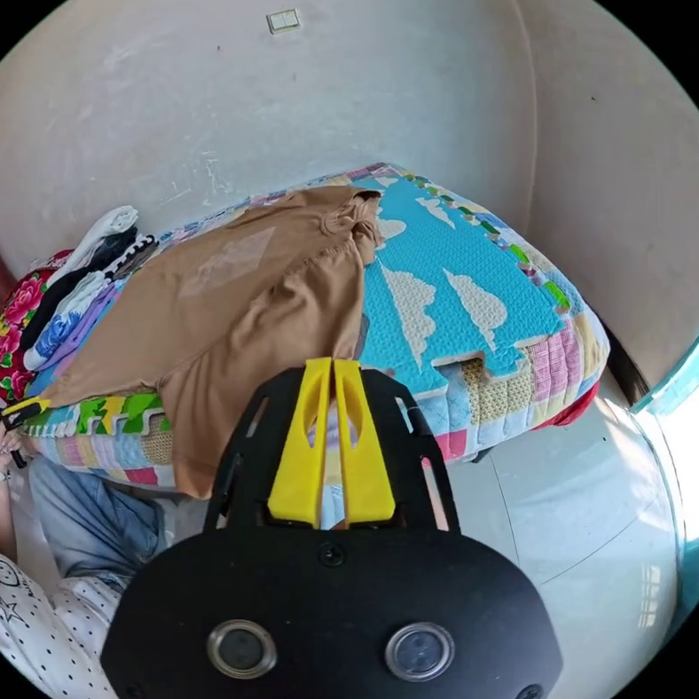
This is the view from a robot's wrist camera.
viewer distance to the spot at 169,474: 27.3cm.
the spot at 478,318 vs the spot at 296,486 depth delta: 18.4cm.
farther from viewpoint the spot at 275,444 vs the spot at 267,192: The spot at 267,192.
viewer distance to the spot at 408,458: 7.1cm.
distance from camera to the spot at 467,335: 23.5cm.
